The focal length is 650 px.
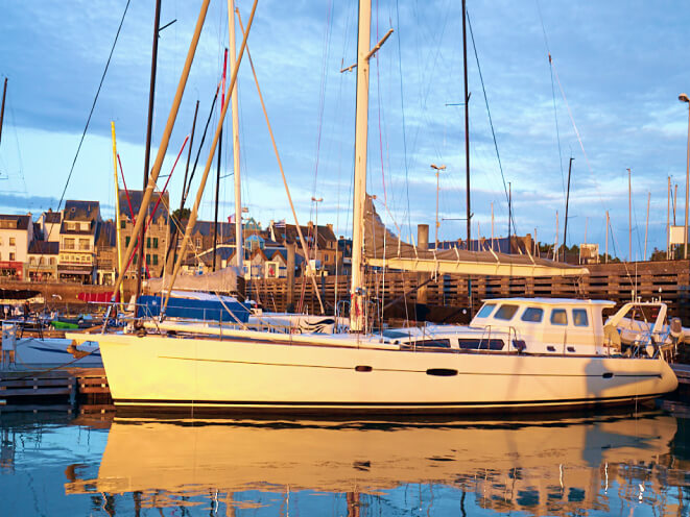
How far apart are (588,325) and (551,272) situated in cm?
162

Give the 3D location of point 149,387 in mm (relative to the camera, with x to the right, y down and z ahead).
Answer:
(-3986, 2633, 13340)

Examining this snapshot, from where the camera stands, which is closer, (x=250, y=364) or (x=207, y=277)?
(x=250, y=364)

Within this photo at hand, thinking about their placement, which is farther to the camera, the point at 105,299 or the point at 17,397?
the point at 105,299

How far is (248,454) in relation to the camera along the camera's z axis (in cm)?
1114

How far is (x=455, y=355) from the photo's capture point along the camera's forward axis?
14.0 meters

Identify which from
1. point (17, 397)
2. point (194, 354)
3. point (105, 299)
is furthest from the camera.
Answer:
point (105, 299)

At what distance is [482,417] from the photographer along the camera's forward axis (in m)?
14.9

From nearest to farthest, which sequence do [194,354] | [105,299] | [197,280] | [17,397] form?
[194,354] < [17,397] < [197,280] < [105,299]

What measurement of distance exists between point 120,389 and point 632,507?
379 inches

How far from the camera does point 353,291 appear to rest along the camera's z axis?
1500 cm

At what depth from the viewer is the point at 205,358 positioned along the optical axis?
13.1 m

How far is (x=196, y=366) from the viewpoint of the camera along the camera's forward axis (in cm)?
1315

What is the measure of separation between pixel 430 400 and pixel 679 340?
724cm

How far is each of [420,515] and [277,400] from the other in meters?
5.54

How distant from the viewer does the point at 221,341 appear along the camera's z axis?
1311 cm

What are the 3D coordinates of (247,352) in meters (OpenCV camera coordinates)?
(-1.95, 1.90, 13.13)

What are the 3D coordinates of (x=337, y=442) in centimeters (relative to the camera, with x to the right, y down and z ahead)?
(-14, 342, 1210)

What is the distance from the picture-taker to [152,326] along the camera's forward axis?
45.4ft

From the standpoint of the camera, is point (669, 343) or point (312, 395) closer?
point (312, 395)

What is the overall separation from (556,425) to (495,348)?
214 cm

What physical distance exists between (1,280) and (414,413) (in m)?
62.3

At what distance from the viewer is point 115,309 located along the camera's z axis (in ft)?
48.0
